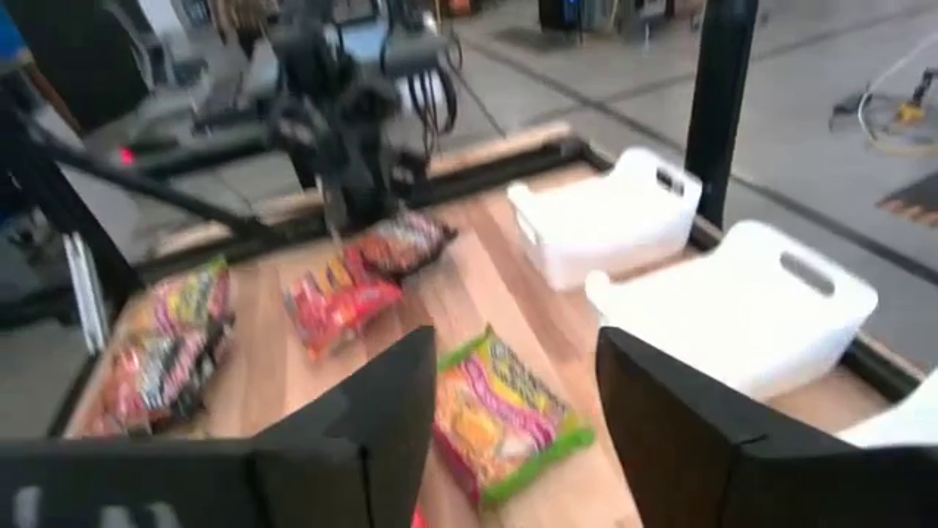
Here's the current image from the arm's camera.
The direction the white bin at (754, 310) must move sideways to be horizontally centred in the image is left.
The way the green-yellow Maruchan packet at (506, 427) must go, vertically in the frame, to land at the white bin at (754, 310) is up.
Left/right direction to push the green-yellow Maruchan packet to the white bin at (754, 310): right.
